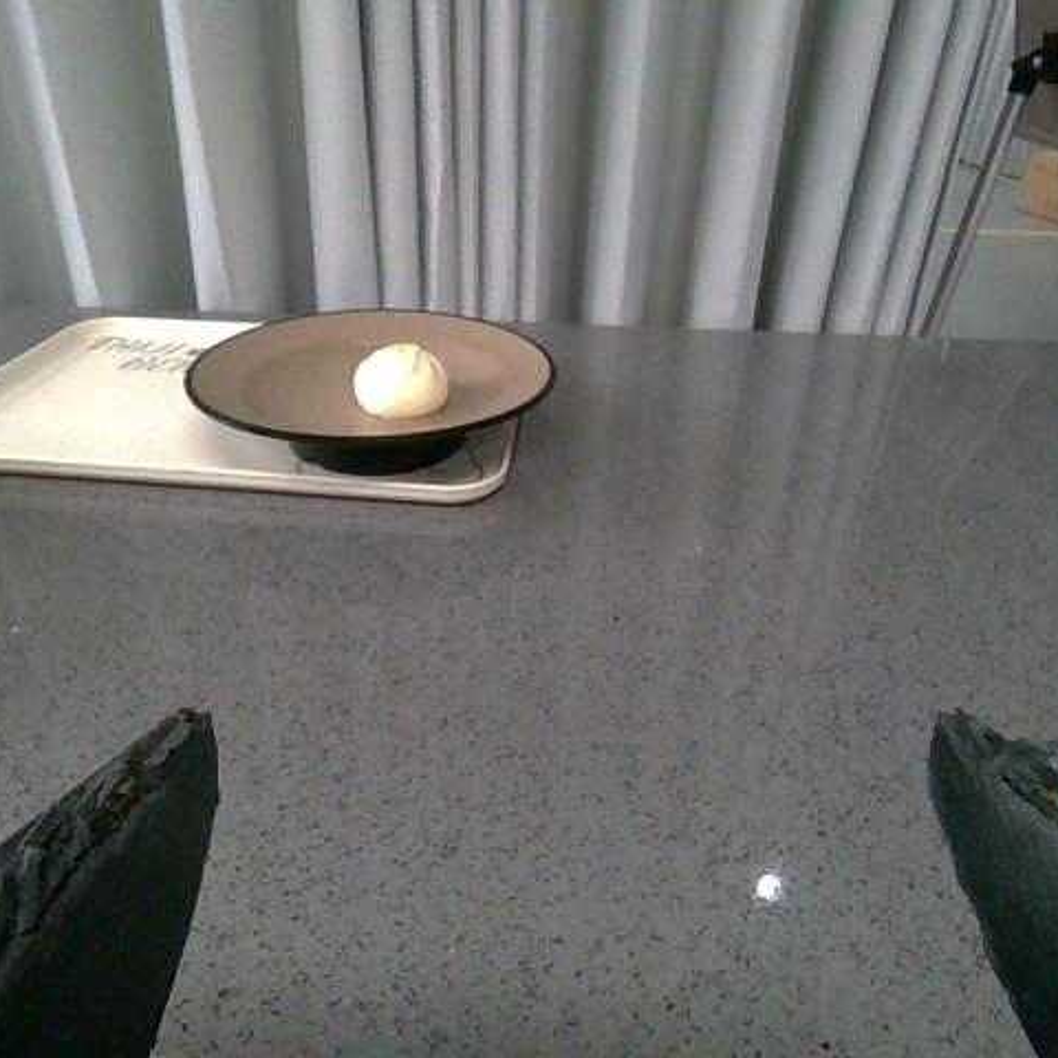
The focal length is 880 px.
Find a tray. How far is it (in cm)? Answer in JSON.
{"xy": [93, 402], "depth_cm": 60.2}
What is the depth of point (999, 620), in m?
0.40
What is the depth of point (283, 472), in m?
0.51
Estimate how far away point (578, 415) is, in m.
0.60
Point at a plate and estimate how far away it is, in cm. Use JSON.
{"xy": [278, 380], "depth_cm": 57.1}
